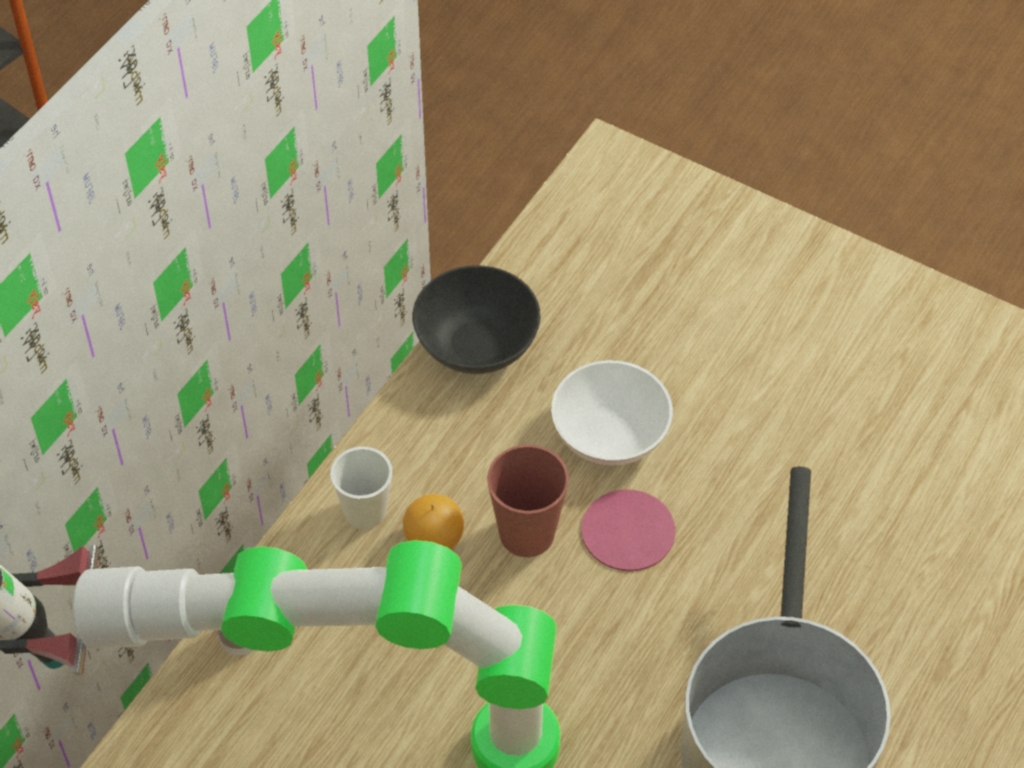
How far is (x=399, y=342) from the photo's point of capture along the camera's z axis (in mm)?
3202

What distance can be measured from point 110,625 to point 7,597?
0.101m

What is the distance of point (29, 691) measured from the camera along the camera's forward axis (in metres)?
2.620

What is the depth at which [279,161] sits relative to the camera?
258.6 centimetres

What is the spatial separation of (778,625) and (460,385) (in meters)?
0.506

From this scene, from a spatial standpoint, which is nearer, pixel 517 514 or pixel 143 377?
pixel 517 514

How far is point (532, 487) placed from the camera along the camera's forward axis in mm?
2311

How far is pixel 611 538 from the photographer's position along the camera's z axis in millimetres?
2321

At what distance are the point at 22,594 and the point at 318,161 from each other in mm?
831

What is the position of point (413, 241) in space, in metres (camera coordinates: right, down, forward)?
(-0.143, -0.206, 3.075)

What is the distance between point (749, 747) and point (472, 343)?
0.591 meters

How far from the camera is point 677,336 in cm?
248.6

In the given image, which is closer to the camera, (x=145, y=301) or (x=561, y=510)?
(x=561, y=510)

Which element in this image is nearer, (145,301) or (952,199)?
(145,301)

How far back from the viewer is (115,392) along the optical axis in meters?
2.475

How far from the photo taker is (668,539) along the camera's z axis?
2.320 meters

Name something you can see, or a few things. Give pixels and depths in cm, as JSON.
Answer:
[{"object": "cup", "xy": [362, 485], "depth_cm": 234.2}, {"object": "coaster", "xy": [628, 530], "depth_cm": 232.7}]

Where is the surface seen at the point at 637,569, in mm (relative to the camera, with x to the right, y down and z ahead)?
(136, 201, 2299)
